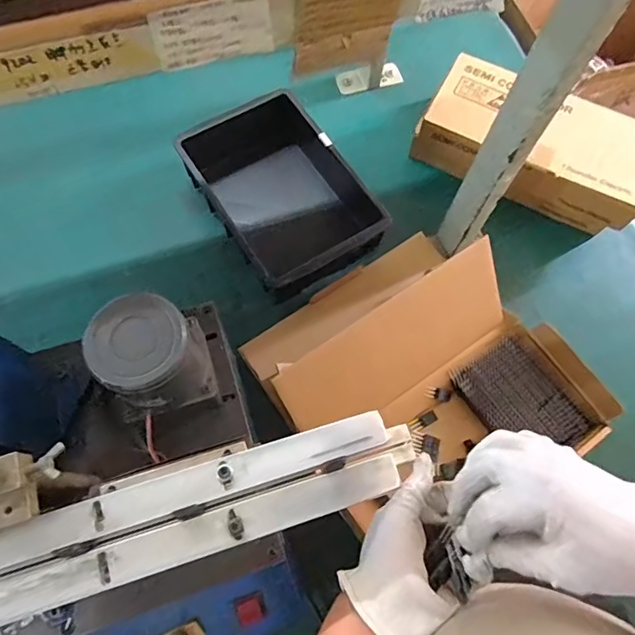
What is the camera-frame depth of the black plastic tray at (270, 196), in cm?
74.4
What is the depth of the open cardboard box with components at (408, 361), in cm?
64.1
